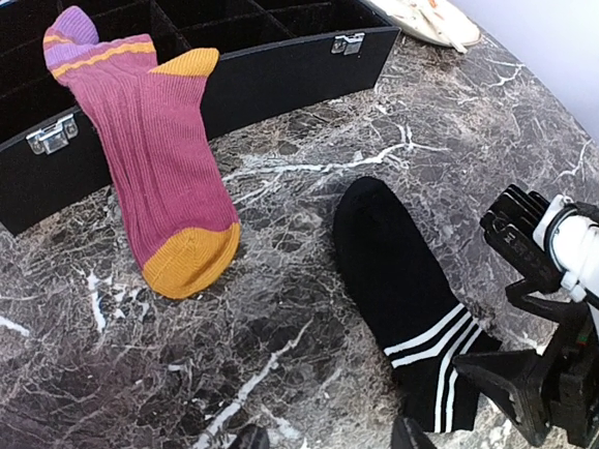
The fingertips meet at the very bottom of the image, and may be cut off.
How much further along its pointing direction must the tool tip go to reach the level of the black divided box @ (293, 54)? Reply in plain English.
About 8 in.
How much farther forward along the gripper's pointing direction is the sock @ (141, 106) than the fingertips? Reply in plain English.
5 in in the pointing direction.
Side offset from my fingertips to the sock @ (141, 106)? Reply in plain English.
Probably 4 in to the left.
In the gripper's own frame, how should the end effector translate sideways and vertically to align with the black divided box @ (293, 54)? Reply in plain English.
Move the gripper 1 in to the left and 5 in up.
